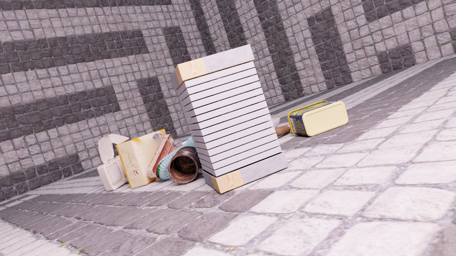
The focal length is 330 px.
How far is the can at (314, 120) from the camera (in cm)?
93.1
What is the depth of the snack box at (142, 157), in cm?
106.3
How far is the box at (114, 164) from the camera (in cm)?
113.0
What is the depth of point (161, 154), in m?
0.994
